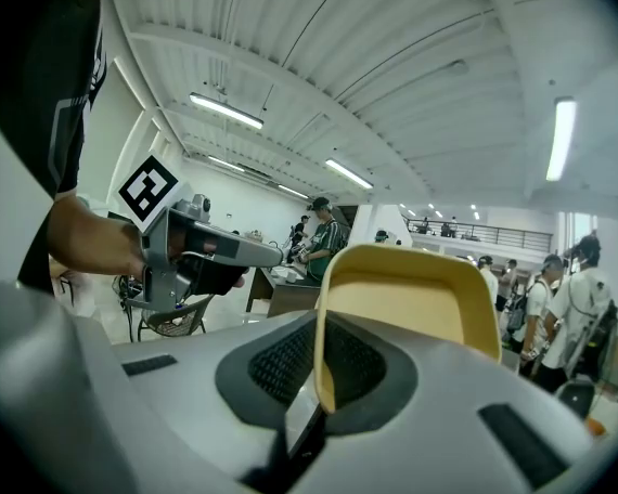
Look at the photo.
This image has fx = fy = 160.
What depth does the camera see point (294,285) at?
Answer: 145 cm
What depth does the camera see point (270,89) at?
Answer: 158 cm
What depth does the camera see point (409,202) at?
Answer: 332 cm
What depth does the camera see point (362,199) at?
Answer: 449 cm
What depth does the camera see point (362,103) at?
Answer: 143 cm
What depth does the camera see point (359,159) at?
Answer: 278 cm
